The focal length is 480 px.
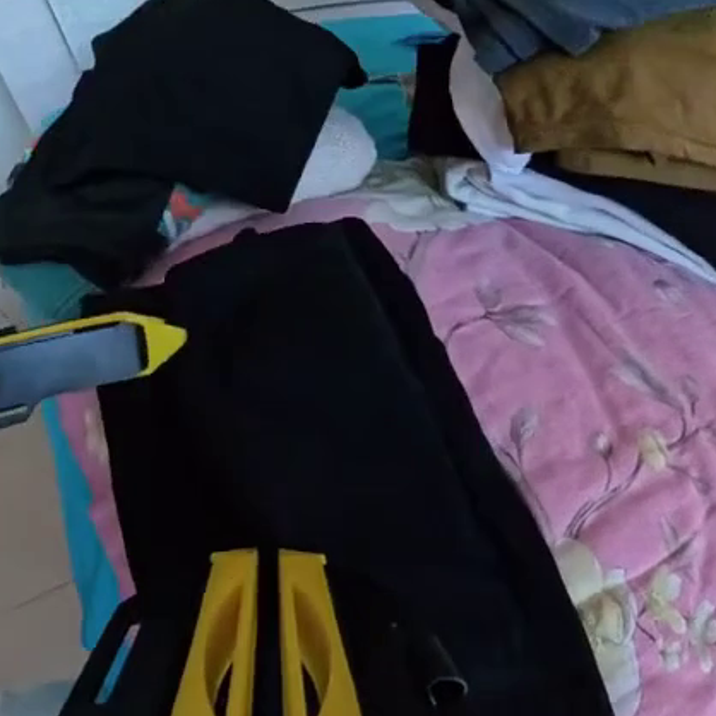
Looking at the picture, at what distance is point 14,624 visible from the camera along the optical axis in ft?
2.302

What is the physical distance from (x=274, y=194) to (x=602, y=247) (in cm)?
28.0

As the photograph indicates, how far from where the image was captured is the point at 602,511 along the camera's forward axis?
25.8cm

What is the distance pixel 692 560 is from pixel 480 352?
0.189 meters

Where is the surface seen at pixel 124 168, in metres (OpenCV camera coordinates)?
(-0.164, -0.156, 0.340)

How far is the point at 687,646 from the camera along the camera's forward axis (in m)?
0.212

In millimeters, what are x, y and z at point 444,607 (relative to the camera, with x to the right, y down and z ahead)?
(45, 112, 204)

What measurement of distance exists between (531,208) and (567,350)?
6.32 inches

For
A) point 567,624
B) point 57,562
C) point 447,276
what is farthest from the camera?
point 57,562

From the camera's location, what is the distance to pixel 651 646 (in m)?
0.210

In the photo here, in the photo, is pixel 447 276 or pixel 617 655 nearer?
pixel 617 655

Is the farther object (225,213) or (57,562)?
(57,562)

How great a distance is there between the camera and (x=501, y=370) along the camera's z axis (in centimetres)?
32.2

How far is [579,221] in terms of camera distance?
0.430 meters

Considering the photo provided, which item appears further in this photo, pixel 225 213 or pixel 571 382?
pixel 225 213

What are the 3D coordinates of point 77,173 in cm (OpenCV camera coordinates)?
(-21.0, -16.7, 35.1)

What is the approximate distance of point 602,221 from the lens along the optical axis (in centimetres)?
42.0

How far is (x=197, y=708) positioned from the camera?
0.058 meters

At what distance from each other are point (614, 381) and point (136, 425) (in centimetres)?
31.5

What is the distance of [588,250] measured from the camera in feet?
1.377

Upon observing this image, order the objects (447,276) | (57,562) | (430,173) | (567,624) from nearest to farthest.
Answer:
(567,624) < (447,276) < (430,173) < (57,562)

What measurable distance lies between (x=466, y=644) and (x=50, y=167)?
50.2cm

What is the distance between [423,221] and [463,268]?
0.063m
